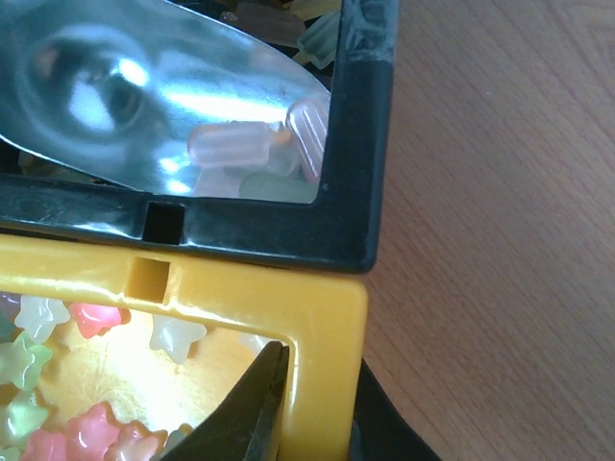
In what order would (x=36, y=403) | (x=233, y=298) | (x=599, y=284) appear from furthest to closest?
(x=36, y=403) → (x=599, y=284) → (x=233, y=298)

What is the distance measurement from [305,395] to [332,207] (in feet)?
0.107

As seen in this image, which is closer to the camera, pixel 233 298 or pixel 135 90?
pixel 233 298

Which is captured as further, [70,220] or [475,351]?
[475,351]

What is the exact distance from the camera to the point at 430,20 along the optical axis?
0.145m

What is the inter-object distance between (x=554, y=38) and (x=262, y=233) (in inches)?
5.55

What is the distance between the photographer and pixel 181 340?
0.134 meters

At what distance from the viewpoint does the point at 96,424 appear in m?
0.135

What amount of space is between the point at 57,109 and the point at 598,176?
181mm

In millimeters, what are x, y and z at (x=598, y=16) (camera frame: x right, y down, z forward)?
(104, -76, 134)

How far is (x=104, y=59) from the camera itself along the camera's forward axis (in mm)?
121

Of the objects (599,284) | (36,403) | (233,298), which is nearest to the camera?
(233,298)

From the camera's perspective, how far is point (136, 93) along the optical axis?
0.121 metres

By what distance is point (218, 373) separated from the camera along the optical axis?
130 millimetres

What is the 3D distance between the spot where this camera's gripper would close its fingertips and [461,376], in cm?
5.8

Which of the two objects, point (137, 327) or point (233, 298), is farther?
point (137, 327)

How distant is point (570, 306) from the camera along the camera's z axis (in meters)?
0.120

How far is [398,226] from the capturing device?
13.4 centimetres

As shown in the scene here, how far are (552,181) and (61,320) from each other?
185 millimetres

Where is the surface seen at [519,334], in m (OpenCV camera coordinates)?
(0.069, 0.034, 0.121)

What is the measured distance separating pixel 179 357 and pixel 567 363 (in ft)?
0.422

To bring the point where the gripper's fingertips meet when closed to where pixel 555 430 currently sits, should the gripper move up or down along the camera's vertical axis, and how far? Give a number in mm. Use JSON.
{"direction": "down", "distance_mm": 28}

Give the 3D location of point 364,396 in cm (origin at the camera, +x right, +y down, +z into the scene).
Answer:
(1.1, 3.1, 7.0)

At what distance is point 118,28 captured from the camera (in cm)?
12.0

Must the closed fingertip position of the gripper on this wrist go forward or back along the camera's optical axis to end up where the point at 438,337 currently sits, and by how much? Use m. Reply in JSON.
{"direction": "forward", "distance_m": 0.030}

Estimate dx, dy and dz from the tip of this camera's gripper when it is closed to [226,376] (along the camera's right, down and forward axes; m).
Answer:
(-0.029, 0.016, 0.033)

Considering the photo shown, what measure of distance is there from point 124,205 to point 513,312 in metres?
0.119
